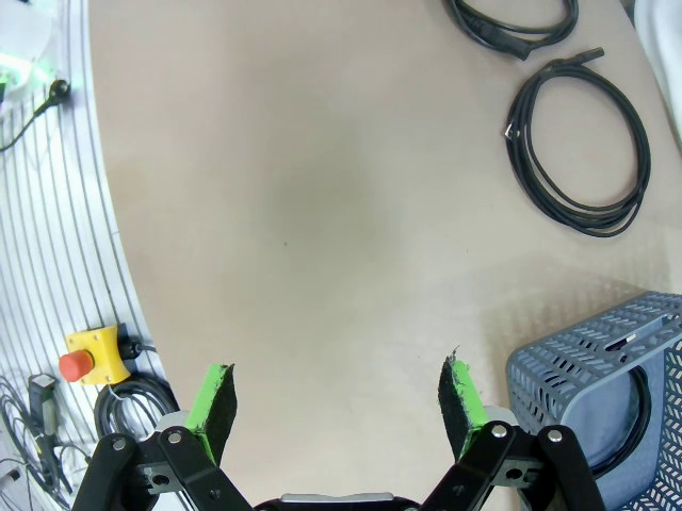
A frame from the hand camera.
**Question:** From the camera's point of view, which is nearer: the point at column 124, row 338 or the point at column 368, row 463? Reply in plain English.
**Answer:** Looking at the point at column 124, row 338 and the point at column 368, row 463, the camera sits closer to the point at column 368, row 463.

**Question:** Is the red stop button seen at column 92, row 356 at less than 200 millimetres from the camera? Reply YES or NO.
**Answer:** NO

**Question:** Which is nearer to the camera, would you say: the point at column 421, row 445 or the point at column 77, row 281? Reply in plain English.
**Answer:** Of the point at column 421, row 445 and the point at column 77, row 281, the shallower in depth is the point at column 421, row 445.

